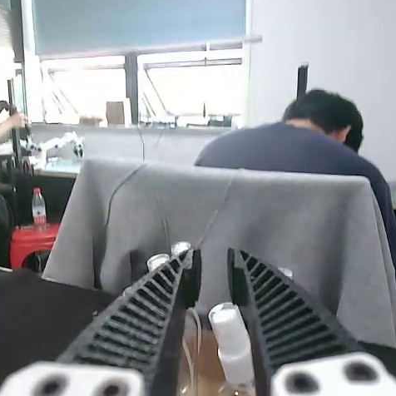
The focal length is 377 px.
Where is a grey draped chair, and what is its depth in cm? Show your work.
Position in the image: (229, 213)
Edges: (67, 210), (393, 264)
Apparent size = √((393 - 67)² + (264 - 210)²) = 330 px
Actual size ≈ 49.4 cm
Depth = focal length · actual size / apparent size = 377 · 49.4 / 330 = 56.4 cm
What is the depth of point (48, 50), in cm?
284.0
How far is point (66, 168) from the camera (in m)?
1.914
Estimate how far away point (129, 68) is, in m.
2.544
